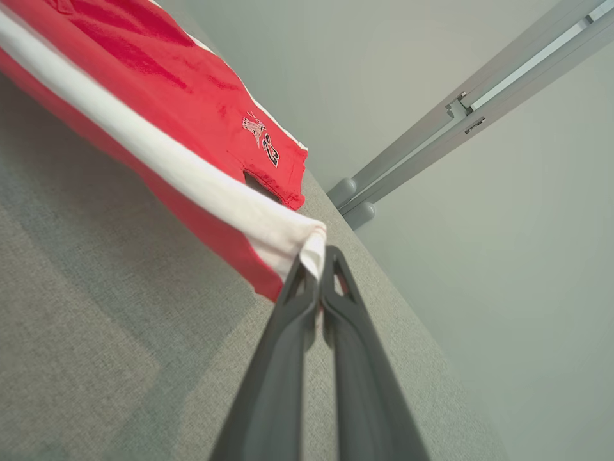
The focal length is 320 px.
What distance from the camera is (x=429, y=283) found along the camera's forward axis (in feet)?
2.187

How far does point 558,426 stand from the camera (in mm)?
627

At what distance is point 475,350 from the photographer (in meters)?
0.668

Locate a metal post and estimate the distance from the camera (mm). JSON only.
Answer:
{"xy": [474, 97], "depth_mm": 488}

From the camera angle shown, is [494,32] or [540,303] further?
[540,303]

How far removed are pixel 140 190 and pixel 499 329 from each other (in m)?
0.669

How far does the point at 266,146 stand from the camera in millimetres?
364

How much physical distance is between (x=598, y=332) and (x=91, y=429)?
2.330 ft

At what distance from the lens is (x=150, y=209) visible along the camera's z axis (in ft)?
0.810

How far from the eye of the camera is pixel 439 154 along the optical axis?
551mm

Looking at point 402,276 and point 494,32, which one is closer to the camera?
point 494,32

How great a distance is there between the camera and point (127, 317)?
8.11 inches

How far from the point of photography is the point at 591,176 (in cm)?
44.5

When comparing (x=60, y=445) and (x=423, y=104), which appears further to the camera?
(x=423, y=104)

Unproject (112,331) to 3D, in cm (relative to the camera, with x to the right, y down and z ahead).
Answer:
(-12.2, 6.3, 19.8)

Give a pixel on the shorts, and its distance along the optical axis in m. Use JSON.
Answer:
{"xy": [167, 70], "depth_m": 0.289}

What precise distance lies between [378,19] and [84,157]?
1.607 ft

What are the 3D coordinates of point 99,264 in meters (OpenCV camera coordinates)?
(-0.138, 0.022, 0.210)

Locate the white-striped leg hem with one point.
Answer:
(301, 240)
